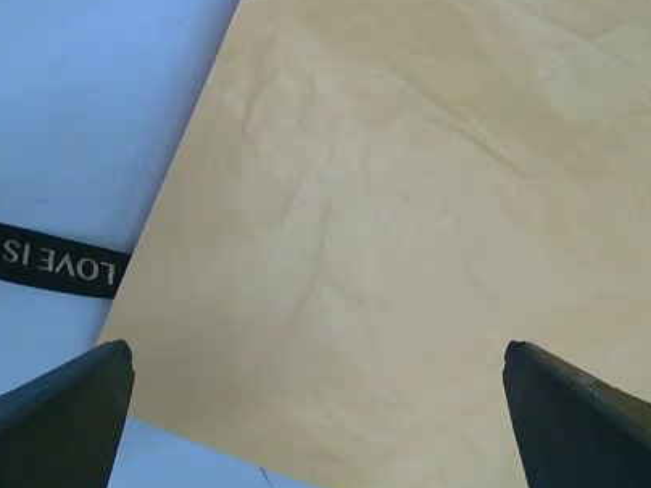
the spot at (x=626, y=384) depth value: 33.1cm
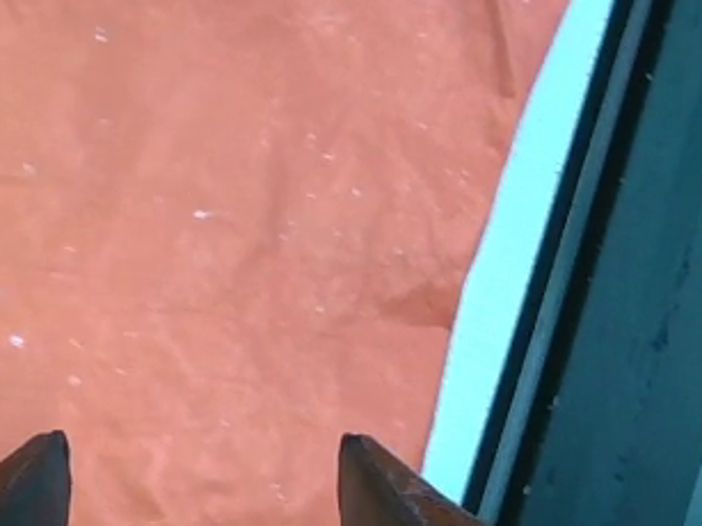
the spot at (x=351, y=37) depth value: 29.3cm
